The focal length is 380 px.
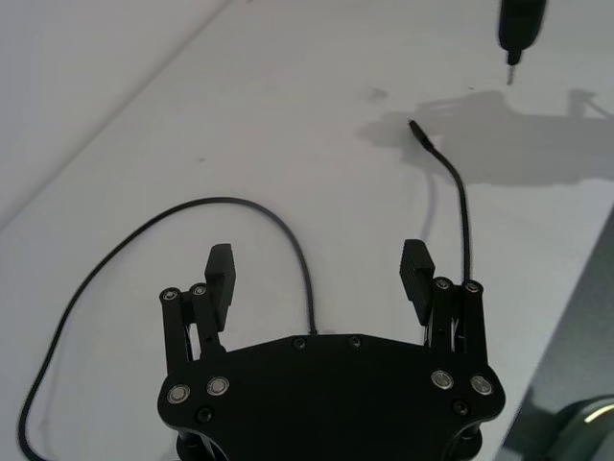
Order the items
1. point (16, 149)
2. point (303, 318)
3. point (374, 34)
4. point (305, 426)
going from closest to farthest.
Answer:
1. point (305, 426)
2. point (303, 318)
3. point (16, 149)
4. point (374, 34)

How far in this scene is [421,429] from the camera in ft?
0.288

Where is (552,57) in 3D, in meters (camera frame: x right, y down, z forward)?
(0.280, -0.193, 0.430)

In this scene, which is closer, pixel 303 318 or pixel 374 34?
pixel 303 318

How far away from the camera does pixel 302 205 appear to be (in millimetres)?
339

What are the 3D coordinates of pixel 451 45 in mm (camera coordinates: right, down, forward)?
(180, -226, 473)

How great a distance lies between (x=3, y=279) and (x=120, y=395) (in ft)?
0.592

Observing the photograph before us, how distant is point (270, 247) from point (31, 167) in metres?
0.301

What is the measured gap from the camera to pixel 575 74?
0.405 meters

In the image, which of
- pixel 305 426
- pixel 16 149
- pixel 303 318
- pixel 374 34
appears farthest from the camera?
pixel 374 34

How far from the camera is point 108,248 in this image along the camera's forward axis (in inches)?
13.68

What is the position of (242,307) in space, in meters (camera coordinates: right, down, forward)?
(-0.051, 0.063, 0.289)

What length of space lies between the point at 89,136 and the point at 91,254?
191mm

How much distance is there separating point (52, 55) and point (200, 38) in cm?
23.6

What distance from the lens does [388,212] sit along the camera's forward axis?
32.1cm

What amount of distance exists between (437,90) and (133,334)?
0.384 metres

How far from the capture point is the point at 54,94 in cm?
41.0

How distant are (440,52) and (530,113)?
0.149 m

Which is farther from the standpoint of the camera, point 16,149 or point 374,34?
point 374,34

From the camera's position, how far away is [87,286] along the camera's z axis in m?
0.325

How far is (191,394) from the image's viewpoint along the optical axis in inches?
3.83

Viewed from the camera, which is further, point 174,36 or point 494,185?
point 174,36

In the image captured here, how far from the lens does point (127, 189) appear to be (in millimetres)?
389
